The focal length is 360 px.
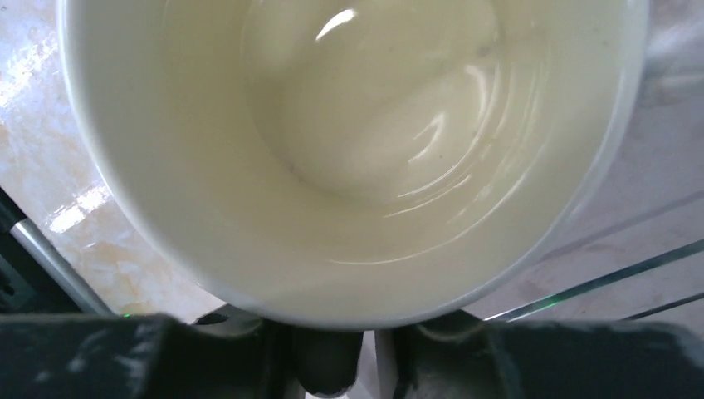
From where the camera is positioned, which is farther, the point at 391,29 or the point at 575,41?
the point at 391,29

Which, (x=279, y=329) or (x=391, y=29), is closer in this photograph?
(x=279, y=329)

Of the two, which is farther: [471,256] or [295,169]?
[295,169]

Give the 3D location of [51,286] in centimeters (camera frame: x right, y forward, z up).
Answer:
(-16.4, 19.3, -4.6)

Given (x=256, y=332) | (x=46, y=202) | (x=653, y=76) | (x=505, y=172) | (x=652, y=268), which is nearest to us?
(x=256, y=332)

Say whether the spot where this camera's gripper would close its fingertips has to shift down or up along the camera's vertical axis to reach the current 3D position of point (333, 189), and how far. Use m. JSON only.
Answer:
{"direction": "up", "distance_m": 0.025}

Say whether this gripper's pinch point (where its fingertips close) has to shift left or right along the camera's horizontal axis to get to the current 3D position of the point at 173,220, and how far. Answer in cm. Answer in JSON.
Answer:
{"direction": "left", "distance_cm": 3.2}

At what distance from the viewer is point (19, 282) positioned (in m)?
0.19

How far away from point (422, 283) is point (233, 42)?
98 millimetres

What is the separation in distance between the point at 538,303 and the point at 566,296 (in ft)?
0.04

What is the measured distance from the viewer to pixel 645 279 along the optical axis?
0.15 m

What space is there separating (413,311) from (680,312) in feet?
0.50

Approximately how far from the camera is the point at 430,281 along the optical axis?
0.07 metres

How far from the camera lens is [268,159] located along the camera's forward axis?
12.2 cm

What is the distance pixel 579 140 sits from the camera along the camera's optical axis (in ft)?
0.23

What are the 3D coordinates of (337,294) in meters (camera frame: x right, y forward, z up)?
(-0.003, 0.072, -0.018)

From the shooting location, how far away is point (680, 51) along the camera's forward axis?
0.12 meters

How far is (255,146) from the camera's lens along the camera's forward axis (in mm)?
118

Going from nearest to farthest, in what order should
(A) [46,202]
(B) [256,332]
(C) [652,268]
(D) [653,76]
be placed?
(B) [256,332]
(D) [653,76]
(C) [652,268]
(A) [46,202]

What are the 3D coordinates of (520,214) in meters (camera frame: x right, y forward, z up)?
(0.034, 0.071, -0.002)

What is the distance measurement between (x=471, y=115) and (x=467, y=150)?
1.2 centimetres

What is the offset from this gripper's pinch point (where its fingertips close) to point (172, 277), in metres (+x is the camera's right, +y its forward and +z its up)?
(-0.088, 0.034, -0.018)

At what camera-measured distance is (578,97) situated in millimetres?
72

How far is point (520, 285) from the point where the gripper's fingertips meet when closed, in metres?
0.08

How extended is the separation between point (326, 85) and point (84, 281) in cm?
17.3

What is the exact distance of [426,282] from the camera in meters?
0.07

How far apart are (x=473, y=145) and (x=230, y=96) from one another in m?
0.08
